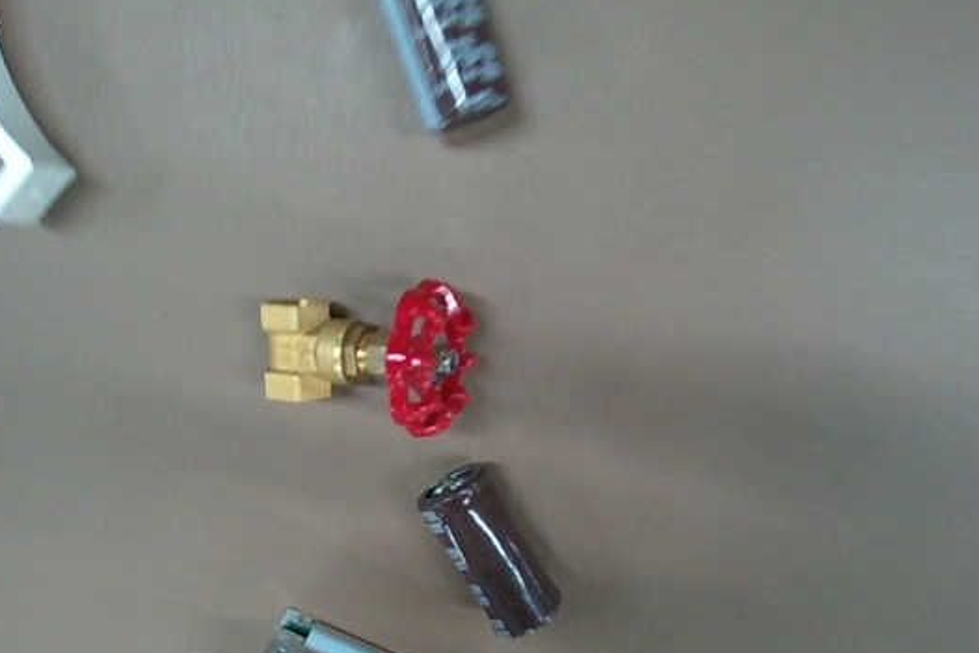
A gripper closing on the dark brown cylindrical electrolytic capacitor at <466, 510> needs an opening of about 26 millimeters.
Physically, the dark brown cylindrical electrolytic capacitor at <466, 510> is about 64 millimeters in length.
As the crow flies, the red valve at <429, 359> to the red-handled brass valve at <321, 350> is 44 millimeters.
